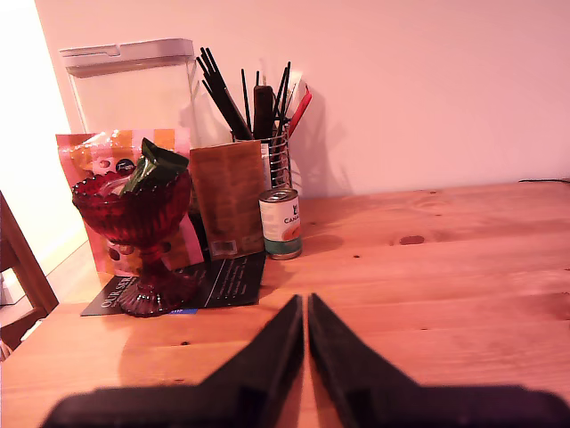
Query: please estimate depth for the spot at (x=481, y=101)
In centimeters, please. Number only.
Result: 69.0
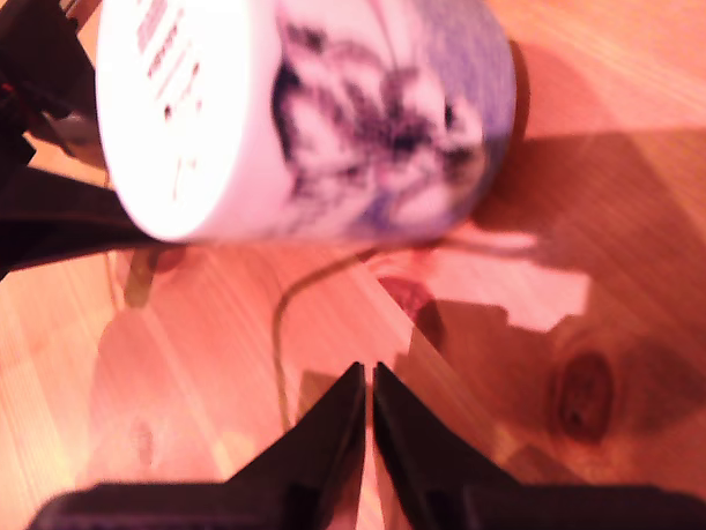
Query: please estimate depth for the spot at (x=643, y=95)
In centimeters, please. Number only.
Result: 14.0
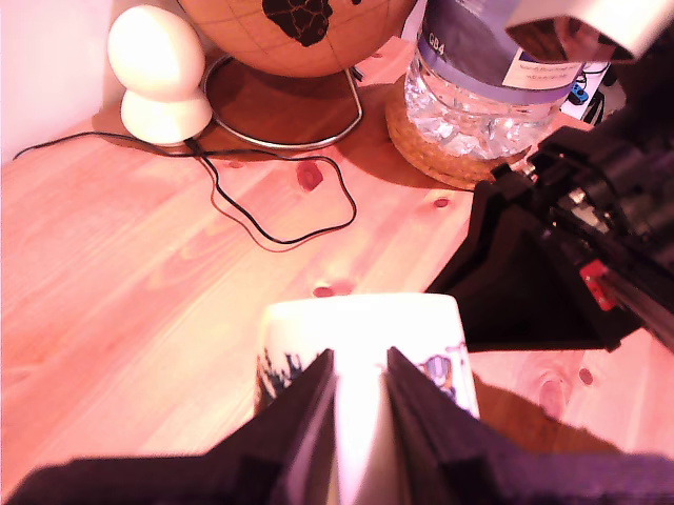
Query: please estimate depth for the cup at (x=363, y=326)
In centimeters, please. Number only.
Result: 12.9
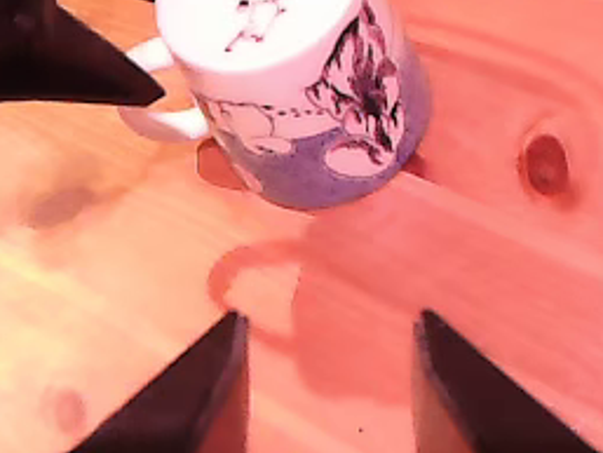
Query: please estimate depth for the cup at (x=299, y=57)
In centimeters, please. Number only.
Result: 32.4
